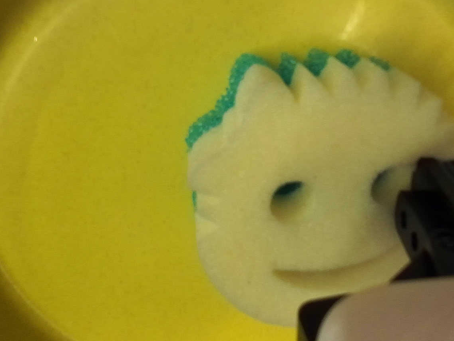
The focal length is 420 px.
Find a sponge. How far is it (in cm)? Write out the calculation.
Position in the image: (311, 149)
Edge pixels: (238, 309), (370, 59)
Apparent span = sqrt((370 - 238)^2 + (309 - 59)^2) = 283 px
True span: about 10.0 cm
Depth = focal length * true span / apparent span = 420 * 10.0 / 283 = 14.8 cm
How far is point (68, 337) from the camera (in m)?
0.21
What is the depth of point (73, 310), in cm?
20.0
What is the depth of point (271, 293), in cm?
16.1
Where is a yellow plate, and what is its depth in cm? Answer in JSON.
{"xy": [72, 189], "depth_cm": 17.1}
